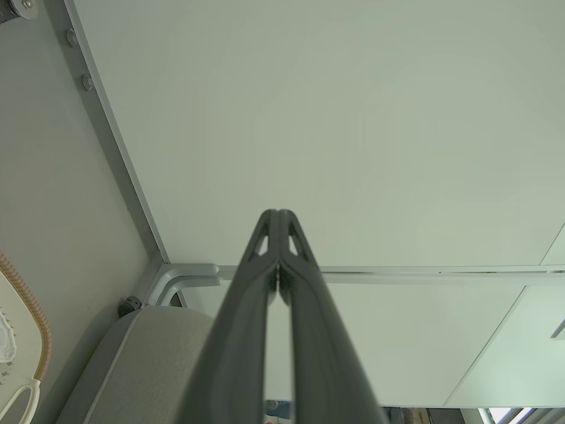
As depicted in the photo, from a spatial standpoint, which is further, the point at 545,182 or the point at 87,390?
the point at 545,182

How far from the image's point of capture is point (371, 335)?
1.107 m

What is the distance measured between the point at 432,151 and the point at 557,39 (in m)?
0.275

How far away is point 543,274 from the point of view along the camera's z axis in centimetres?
84.0

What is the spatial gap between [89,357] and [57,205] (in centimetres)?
37.7

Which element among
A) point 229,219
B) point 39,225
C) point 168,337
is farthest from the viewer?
point 229,219

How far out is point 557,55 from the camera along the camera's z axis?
0.503 m

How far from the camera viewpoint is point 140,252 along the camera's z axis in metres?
0.892

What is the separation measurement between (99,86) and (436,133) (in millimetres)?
731

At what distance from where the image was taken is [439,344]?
1106 mm

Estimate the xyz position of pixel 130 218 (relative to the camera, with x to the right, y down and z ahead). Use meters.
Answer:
(-0.447, 0.020, 0.831)

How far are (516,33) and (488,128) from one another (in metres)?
0.176

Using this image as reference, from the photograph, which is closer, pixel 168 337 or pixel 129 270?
pixel 168 337

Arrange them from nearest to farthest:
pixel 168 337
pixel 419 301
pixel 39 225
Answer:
pixel 39 225 < pixel 168 337 < pixel 419 301

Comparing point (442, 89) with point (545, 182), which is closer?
point (442, 89)

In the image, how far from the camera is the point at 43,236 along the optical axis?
0.538 metres

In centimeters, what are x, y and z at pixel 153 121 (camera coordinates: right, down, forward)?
(-29.2, -20.7, 63.4)

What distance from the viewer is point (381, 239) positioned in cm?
81.6

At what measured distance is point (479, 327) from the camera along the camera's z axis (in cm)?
102.7

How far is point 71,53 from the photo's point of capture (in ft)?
1.937

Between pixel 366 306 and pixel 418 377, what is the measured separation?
56.5cm

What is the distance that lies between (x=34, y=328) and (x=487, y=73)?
0.856 meters

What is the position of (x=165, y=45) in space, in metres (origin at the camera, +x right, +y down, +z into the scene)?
(-0.227, -0.326, 0.536)
